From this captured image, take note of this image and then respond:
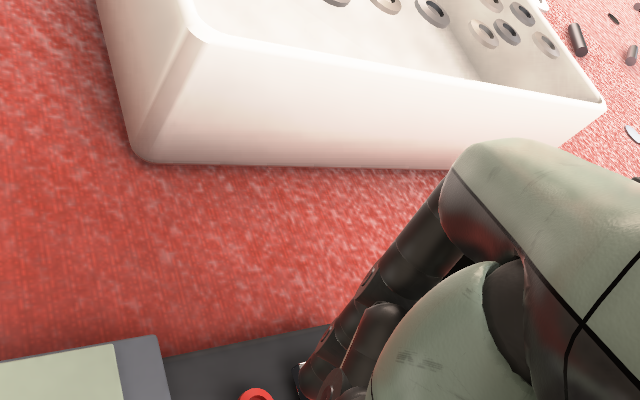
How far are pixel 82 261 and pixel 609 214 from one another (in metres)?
0.215

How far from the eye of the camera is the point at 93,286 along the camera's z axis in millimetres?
230

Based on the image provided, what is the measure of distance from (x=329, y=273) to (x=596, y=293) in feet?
0.786

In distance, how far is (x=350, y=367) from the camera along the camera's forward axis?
139mm

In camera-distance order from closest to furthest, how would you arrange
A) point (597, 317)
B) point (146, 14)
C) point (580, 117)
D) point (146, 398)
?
point (597, 317) → point (146, 398) → point (146, 14) → point (580, 117)

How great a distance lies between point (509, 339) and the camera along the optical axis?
0.083m

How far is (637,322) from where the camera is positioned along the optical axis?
61mm

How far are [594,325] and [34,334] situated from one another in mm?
206

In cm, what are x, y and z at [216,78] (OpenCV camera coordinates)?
(-4.6, -5.4, 23.7)

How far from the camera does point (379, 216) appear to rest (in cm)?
35.2

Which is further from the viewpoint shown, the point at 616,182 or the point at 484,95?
the point at 484,95

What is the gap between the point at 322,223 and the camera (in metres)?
0.322

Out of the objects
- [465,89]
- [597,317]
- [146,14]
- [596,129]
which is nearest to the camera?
[597,317]

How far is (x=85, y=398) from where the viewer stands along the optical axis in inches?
7.04

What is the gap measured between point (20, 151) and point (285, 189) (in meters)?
0.139

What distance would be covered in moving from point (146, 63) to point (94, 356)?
0.135 meters

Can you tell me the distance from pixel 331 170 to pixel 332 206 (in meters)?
0.030

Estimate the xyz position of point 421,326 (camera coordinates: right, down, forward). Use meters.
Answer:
(0.017, 0.022, 0.092)

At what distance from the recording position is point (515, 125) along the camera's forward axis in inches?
15.32

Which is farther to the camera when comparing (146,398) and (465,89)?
(465,89)

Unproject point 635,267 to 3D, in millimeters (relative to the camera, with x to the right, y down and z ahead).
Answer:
(38, 8, 65)

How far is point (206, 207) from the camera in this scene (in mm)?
284

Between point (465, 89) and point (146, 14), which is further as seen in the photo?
point (465, 89)
